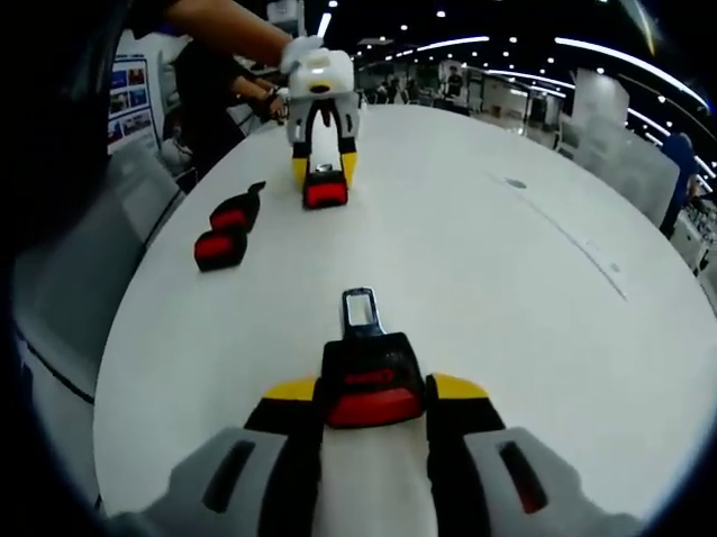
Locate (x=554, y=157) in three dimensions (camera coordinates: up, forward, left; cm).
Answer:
(37.9, 52.3, -64.8)

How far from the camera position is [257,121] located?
44.50 inches

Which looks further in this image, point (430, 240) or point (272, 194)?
point (272, 194)

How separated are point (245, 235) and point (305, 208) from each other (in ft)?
0.268

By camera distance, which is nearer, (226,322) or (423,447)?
(423,447)

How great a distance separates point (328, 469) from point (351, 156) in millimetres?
298

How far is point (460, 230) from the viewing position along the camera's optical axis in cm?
21.8

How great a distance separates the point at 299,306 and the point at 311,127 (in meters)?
0.232

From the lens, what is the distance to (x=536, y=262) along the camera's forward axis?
179mm

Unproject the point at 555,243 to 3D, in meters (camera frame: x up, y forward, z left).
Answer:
(0.030, 0.199, -0.222)

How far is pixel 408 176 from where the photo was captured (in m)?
0.324

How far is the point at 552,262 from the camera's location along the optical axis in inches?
7.00

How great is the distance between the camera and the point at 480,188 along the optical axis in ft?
0.966

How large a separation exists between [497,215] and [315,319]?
0.232 metres

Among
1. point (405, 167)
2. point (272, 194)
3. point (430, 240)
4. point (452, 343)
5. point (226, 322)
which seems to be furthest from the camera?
point (405, 167)

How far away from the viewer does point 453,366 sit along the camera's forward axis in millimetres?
123

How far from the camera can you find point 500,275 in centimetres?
17.1

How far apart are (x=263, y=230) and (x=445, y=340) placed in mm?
210

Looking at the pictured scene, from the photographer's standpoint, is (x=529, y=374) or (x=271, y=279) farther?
(x=271, y=279)

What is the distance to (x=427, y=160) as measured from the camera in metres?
0.386

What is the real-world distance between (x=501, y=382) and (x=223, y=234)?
0.246 metres

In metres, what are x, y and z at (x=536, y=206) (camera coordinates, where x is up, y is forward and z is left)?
(0.091, 0.259, -0.251)

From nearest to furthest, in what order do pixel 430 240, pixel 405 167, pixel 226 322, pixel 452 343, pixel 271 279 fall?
pixel 452 343 → pixel 226 322 → pixel 271 279 → pixel 430 240 → pixel 405 167
